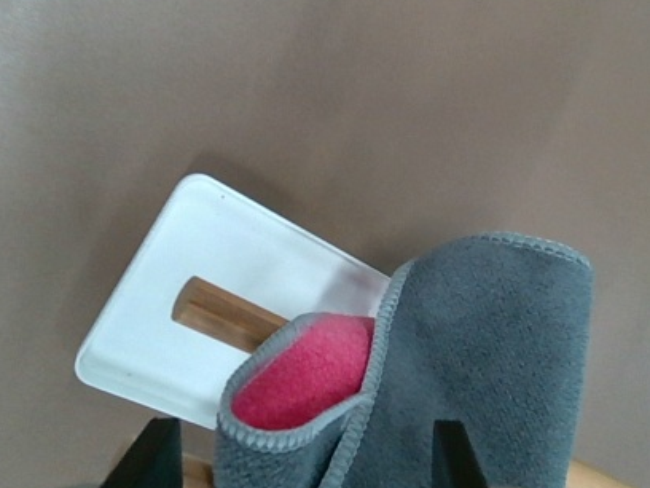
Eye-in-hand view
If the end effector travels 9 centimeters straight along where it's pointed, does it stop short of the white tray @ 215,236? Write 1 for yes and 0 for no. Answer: 1
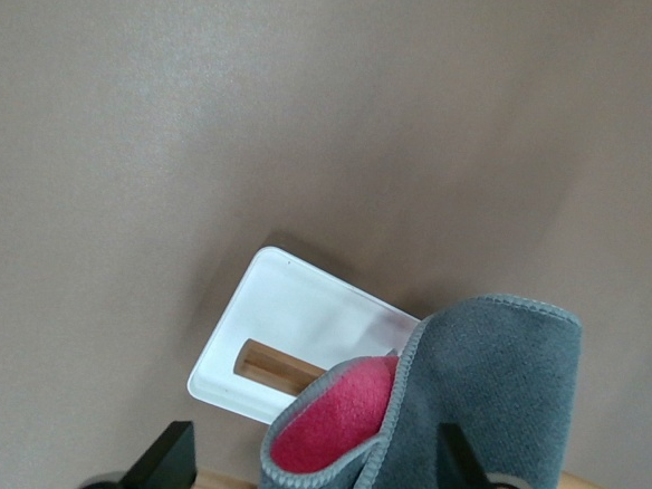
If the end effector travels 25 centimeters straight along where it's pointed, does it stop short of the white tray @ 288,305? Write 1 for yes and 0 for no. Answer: 0
